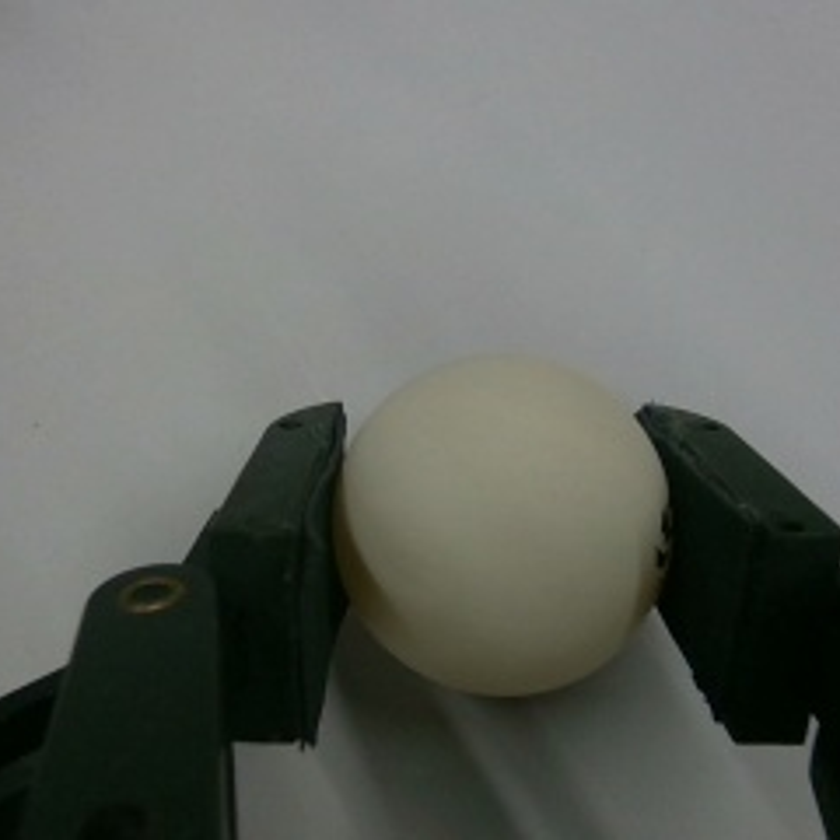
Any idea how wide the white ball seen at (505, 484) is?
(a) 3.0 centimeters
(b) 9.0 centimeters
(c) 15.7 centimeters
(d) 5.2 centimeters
a
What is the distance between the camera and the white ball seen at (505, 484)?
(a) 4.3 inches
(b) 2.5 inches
b
